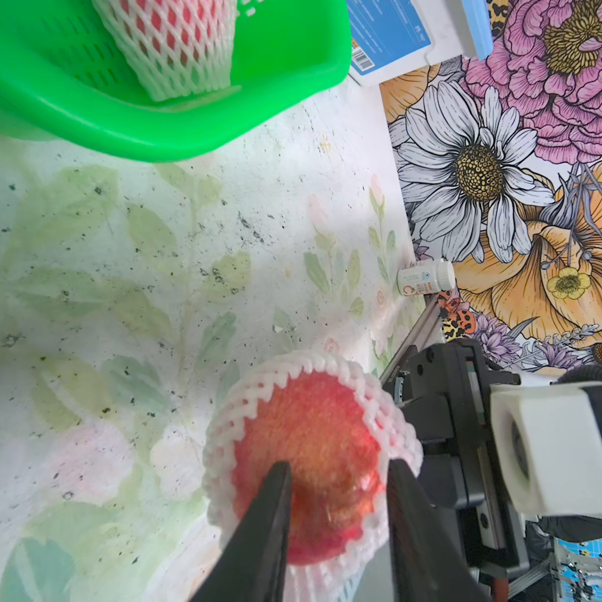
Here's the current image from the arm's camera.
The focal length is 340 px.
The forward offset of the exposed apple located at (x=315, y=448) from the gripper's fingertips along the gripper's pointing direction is 1 cm.
